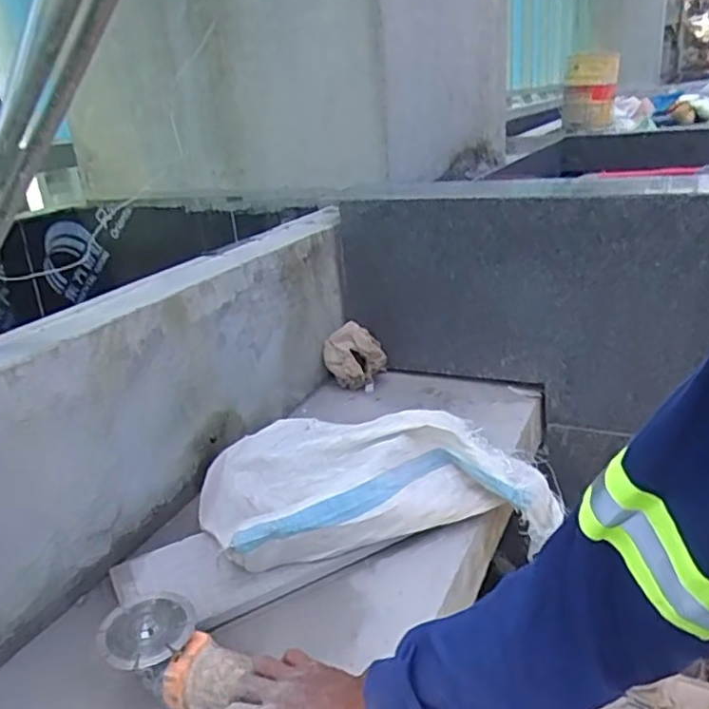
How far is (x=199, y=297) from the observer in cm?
106.6

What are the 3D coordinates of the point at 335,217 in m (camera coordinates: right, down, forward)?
(-0.048, -0.339, 1.569)

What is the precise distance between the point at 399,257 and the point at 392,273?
0.130 feet

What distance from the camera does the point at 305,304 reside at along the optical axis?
1.41 meters

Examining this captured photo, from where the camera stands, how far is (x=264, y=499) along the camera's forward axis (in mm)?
924

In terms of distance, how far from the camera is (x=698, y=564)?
32.7 centimetres

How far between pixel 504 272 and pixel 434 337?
221 mm

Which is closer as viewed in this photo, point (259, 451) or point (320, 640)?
point (320, 640)

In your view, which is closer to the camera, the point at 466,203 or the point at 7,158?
the point at 7,158

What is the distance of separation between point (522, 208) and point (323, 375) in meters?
0.56

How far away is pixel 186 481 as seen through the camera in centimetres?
106.9

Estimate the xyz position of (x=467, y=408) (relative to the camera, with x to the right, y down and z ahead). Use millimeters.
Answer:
(242, 115, 1364)

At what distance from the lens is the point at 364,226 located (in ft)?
4.74

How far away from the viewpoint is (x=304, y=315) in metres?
1.41

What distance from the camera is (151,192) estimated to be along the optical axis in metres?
1.87

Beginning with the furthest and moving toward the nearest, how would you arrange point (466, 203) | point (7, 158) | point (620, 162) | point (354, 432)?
point (620, 162)
point (466, 203)
point (354, 432)
point (7, 158)

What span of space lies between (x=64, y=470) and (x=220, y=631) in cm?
30.2

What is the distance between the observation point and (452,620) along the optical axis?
20.37 inches

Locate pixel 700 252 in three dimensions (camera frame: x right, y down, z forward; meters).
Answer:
(0.634, -0.187, 1.165)

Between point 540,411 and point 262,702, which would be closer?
point 262,702

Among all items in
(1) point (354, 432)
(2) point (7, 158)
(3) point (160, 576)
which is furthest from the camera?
(1) point (354, 432)

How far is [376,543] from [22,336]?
1.877 ft

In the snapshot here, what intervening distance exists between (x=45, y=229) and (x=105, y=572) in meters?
1.46
